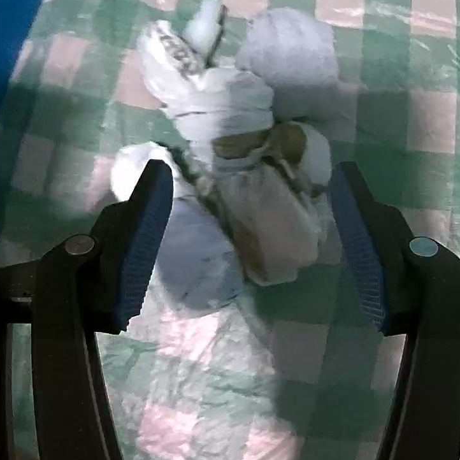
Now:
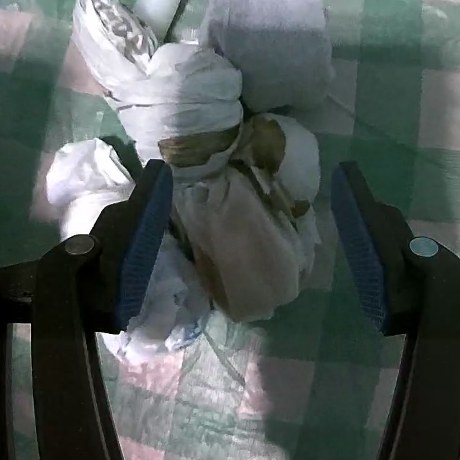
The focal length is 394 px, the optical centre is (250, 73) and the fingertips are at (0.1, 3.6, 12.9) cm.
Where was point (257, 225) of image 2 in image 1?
[285, 203]
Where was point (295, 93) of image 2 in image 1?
[313, 106]
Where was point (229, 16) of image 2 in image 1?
[264, 47]
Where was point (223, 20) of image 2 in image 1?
[261, 50]
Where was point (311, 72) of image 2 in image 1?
[325, 91]
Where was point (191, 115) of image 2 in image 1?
[237, 119]
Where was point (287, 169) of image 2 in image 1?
[307, 160]
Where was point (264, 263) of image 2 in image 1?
[291, 232]
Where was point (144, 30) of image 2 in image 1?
[195, 56]
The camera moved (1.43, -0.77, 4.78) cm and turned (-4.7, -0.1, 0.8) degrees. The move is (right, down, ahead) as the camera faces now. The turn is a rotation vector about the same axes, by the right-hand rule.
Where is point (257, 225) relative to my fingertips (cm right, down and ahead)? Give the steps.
Same point in image 1: (285, 203)
Lens distortion: small
With the camera's turn undone = (285, 203) rotated by (4.7, 0.1, -0.8) degrees = (286, 168)
Disparity in y = 168 - 225 = -57 px
Pixels from centre = 168 - 73 = 95 px
Depth = (focal length · move down - pixels from centre · move ahead) / disparity = (394 · (-0.77) - 95 · 4.78) / (-57) = (-303.38 - 454.1) / (-57) = -757.48 / (-57) = 13.3 cm
Right of the camera ≈ 0.2 cm
Down from the camera ≈ 5.4 cm
Offset = (right, down, depth) - fingertips = (0.2, 5.4, 13.3) - (0.1, 3.6, 12.9) = (0.1, 1.8, 0.4) cm
Between the fingers? no
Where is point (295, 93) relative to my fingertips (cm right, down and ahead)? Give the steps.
Same point in image 1: (313, 106)
Lens distortion: small
With the camera's turn undone = (313, 106) rotated by (4.7, 0.1, -0.8) degrees = (314, 73)
Disparity in y = 73 - 93 = -20 px
Pixels from centre = 73 - 73 = 0 px
Depth = (focal length · move down - pixels from centre · move ahead) / disparity = (394 · (-0.77) - 0 · 4.78) / (-20) = (-303.38 - 0) / (-20) = -303.38 / (-20) = 15.2 cm
Right of the camera = (x - centre x) · depth / focal length = (295 - 250) · 15.2 / 394 = 1.7 cm
Down from the camera = (y - centre y) · depth / focal length = (93 - 73) · 15.2 / 394 = 0.8 cm
Offset = (right, down, depth) - fingertips = (1.7, 0.8, 15.2) - (0.1, 3.6, 12.9) = (1.6, -2.8, 2.3) cm
Between the fingers? no
